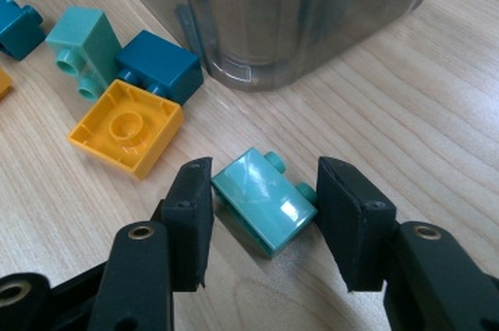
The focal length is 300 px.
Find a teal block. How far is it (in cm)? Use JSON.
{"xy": [81, 41], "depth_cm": 10.9}
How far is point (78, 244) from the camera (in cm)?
10.8
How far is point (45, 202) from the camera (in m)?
0.116
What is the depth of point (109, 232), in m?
0.110
